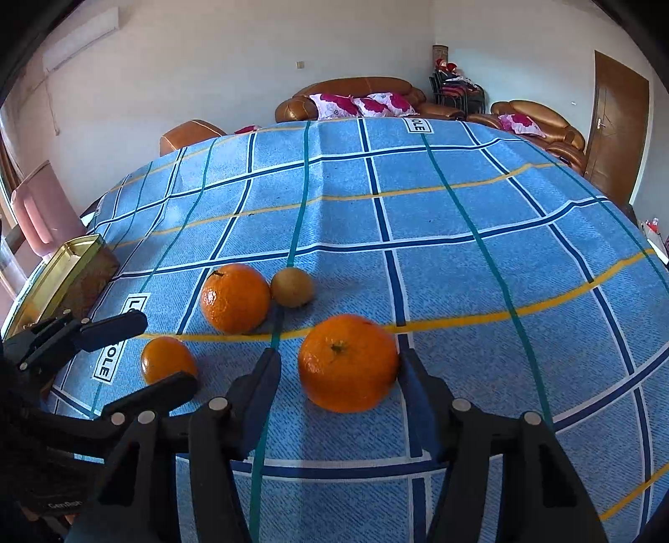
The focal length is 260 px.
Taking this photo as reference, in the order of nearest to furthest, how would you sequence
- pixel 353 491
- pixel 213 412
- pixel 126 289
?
pixel 213 412
pixel 353 491
pixel 126 289

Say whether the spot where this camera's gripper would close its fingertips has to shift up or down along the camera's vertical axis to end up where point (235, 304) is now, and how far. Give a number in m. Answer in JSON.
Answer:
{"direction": "up", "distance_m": 0.027}

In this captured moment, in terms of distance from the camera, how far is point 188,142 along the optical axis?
100.7 cm

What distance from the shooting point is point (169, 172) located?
1.086 ft

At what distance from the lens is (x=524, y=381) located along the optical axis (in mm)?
109

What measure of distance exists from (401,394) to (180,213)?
13.04 inches

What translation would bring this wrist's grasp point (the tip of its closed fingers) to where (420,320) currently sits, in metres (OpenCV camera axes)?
(0.049, -0.016, 0.020)

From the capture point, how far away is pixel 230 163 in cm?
30.9

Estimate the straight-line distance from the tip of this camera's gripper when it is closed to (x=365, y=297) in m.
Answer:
0.05

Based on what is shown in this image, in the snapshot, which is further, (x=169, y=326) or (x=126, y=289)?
(x=126, y=289)

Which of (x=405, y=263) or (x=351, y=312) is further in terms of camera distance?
(x=405, y=263)

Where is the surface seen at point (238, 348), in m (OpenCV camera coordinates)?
(-0.061, 0.038, 0.149)

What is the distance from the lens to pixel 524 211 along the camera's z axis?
18.4cm

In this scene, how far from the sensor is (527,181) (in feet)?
0.65

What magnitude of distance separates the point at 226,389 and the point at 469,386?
0.440 ft

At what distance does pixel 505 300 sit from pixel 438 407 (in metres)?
0.12

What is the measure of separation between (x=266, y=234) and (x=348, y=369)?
0.17 meters

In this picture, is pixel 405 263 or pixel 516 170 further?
pixel 516 170

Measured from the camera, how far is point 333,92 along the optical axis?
2.11 m

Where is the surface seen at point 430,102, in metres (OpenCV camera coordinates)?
(1.410, -2.799, 2.948)

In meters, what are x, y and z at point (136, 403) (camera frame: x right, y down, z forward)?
(-0.088, 0.051, 0.078)

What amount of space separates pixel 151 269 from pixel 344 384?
0.803 feet

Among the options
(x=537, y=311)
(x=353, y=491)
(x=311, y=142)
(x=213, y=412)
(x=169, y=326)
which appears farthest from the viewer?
(x=311, y=142)

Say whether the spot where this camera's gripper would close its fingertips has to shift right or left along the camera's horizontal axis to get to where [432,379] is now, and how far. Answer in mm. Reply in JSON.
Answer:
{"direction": "right", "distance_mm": 34}

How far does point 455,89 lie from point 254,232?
3832mm

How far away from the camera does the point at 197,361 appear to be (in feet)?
0.47

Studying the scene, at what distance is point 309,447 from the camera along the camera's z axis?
0.10 metres
